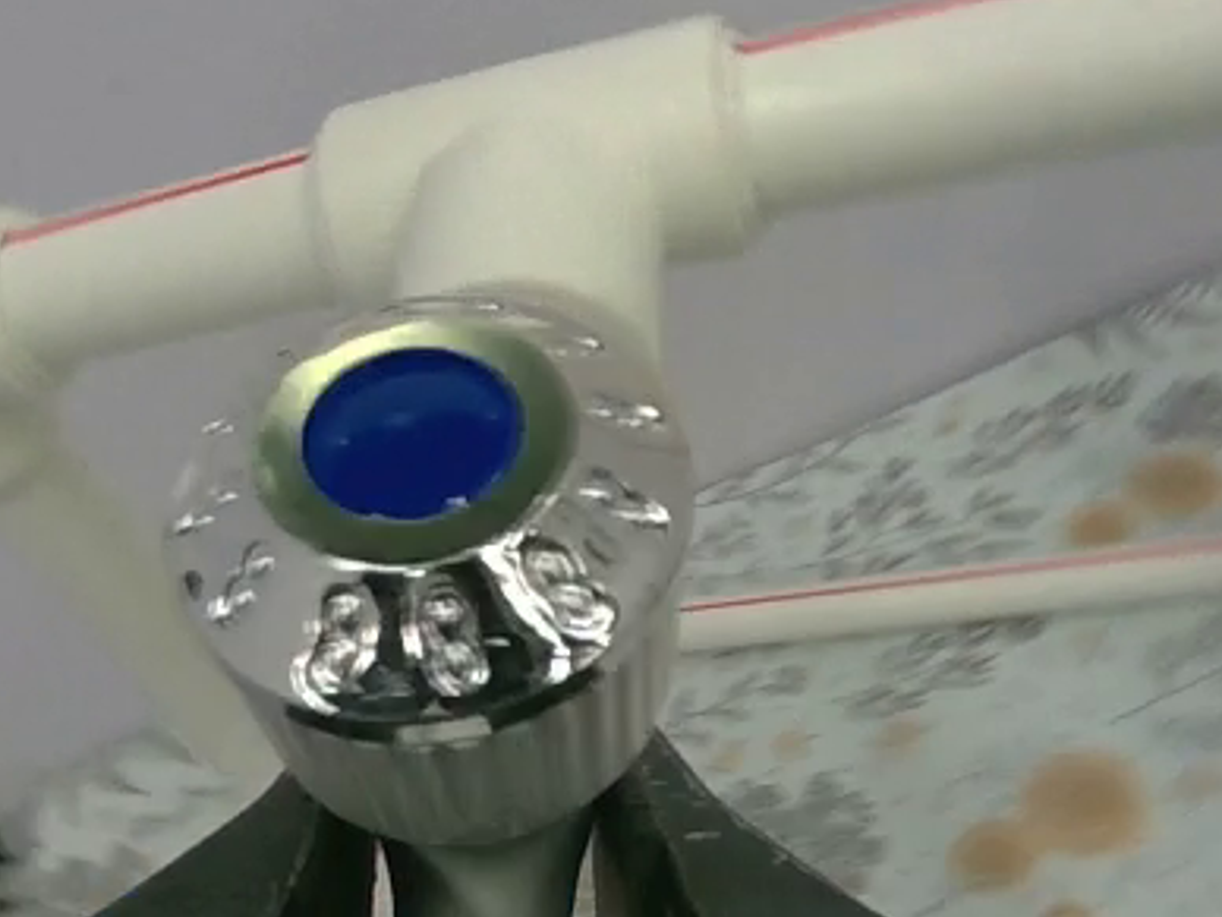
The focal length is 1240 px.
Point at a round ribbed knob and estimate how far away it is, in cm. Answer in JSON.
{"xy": [433, 530], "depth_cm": 8.7}
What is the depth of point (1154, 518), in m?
0.56
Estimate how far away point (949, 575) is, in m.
0.57
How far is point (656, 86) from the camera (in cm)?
17.1
